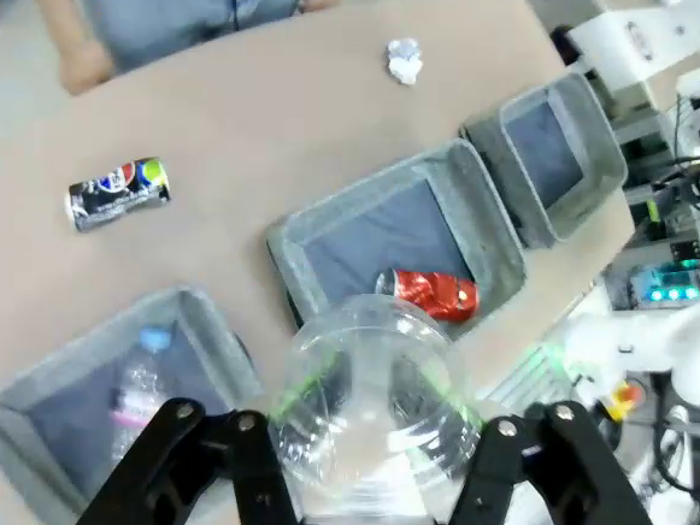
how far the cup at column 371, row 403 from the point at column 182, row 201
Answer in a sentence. The distance is about 448 mm.
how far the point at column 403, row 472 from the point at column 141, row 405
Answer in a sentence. The distance is about 401 mm.
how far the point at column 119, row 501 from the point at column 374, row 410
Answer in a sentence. The distance is about 69 mm.
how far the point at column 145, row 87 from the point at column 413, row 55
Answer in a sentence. The distance is about 428 mm.
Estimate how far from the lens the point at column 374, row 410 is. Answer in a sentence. The point at column 374, row 410 sits about 113 mm away.
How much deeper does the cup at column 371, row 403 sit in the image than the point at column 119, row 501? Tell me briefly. Roughly 33 mm farther from the camera.
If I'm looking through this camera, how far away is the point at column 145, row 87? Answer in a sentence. Its depth is about 484 mm.
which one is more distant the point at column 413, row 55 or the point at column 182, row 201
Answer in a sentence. That's the point at column 413, row 55.
